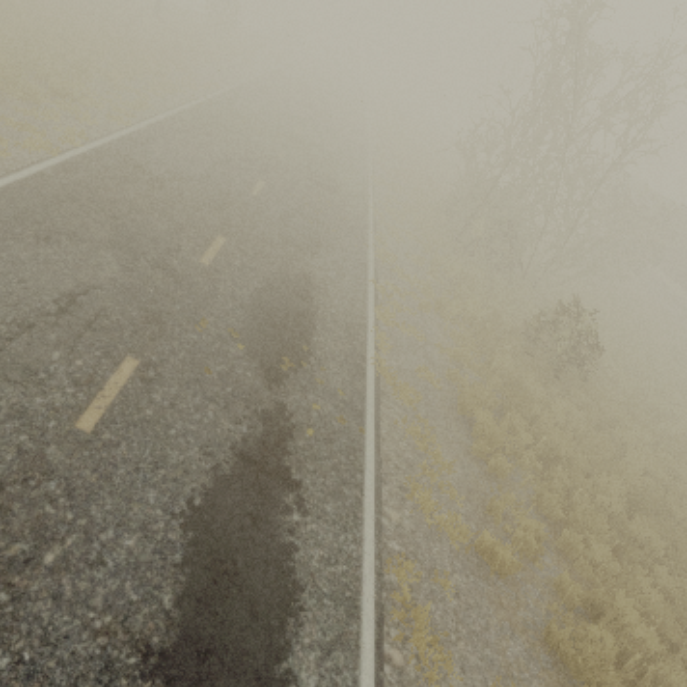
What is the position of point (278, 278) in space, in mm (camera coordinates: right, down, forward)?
(-1305, -1384, 12589)

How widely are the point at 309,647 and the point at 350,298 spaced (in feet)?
27.4

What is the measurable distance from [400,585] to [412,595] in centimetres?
17

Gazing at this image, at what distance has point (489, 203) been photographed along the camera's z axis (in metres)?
22.1

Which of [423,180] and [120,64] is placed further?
[423,180]

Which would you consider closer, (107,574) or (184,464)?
(107,574)

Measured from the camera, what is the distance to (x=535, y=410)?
44.6 feet

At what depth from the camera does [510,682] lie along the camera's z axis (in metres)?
7.69

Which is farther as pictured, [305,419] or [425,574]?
[305,419]

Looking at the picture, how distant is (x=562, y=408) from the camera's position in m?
14.2

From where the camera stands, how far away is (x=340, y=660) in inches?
258

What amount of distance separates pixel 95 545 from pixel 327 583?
249 cm

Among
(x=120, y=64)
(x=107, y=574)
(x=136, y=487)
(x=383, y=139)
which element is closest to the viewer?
(x=107, y=574)

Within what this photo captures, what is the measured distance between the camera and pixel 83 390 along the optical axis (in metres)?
7.47

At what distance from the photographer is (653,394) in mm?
19588

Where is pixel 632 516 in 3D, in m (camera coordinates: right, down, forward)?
(5.76, 3.32, 12.83)

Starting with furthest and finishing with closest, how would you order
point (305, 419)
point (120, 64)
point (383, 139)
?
point (383, 139), point (120, 64), point (305, 419)

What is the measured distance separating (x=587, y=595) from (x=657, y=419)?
1026cm

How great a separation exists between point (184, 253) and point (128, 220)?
4.02ft

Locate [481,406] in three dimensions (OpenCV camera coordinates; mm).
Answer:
(2652, 1114, 12059)

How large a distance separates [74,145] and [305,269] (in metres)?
5.87

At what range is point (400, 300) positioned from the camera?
624 inches
